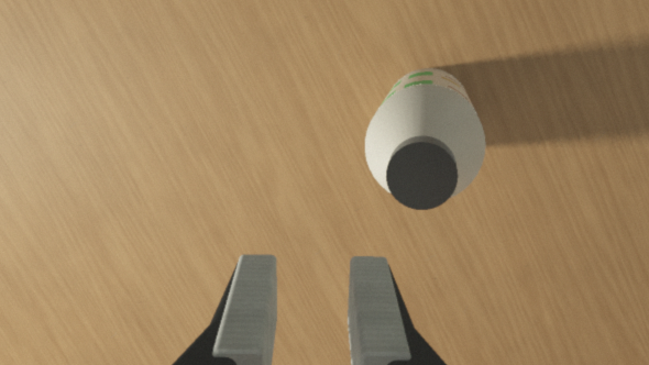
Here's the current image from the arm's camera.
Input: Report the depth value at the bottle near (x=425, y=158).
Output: about 222mm
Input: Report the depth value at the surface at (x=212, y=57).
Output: about 421mm
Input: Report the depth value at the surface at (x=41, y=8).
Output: about 438mm
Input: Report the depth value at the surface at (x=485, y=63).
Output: about 383mm
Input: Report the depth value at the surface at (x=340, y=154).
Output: about 423mm
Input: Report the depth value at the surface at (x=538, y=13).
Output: about 367mm
